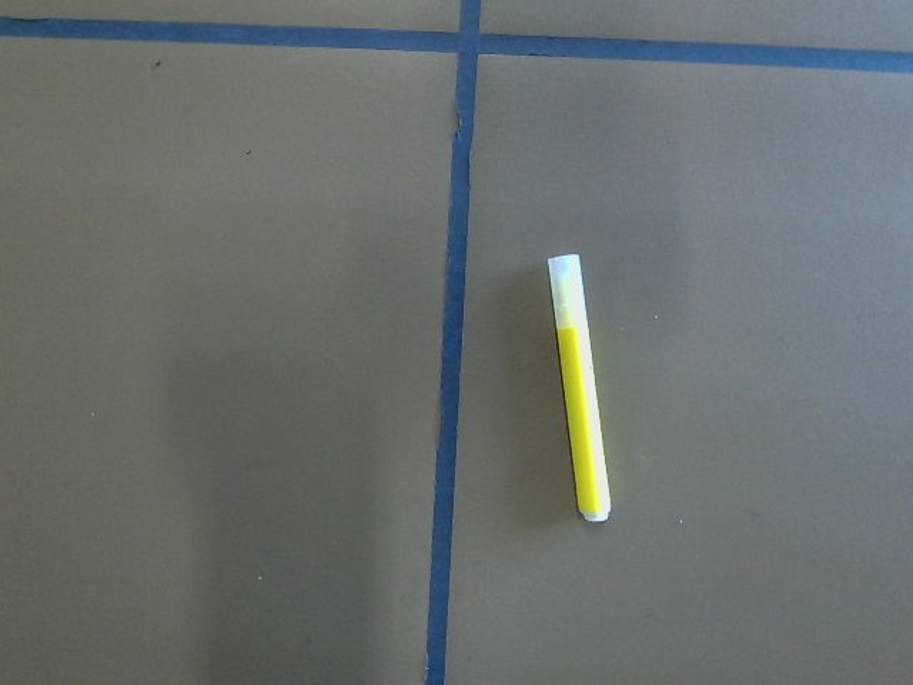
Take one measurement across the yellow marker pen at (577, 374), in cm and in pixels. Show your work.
Real size ≈ 13.4 cm
Endpoints: (562, 255), (596, 520)
Apparent size = √((596 - 562)² + (520 - 255)²) = 267 px
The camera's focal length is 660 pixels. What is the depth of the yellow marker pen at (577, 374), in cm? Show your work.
Distance from the camera = focal length × real size / apparent size = 660 × 13.4 / 267 = 33.1 cm
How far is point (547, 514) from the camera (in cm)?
33.9
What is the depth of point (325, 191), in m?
0.339
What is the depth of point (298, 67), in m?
0.338
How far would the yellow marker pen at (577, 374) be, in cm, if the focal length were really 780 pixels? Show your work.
Distance from the camera = focal length × real size / apparent size = 780 × 13.4 / 267 = 39.1 cm
